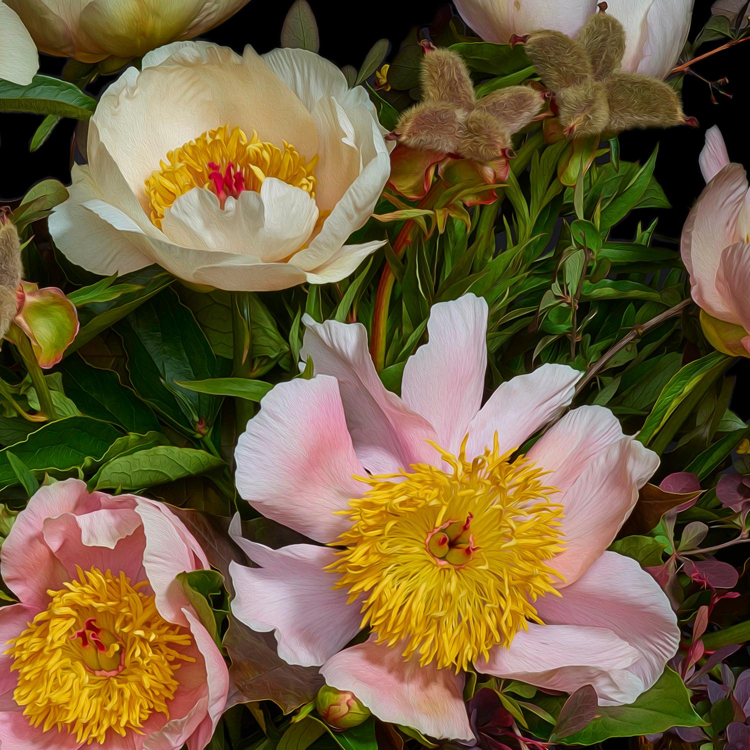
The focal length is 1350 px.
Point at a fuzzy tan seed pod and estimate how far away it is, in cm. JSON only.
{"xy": [641, 103], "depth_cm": 46.9}
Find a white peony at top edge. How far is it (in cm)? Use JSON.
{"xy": [247, 216], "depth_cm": 42.0}
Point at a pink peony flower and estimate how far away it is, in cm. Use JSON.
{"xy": [446, 529], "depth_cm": 45.2}
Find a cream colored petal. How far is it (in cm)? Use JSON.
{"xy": [196, 105], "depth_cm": 48.1}
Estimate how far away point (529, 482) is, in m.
0.45
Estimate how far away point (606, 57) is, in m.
0.47
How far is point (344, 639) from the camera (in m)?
0.45
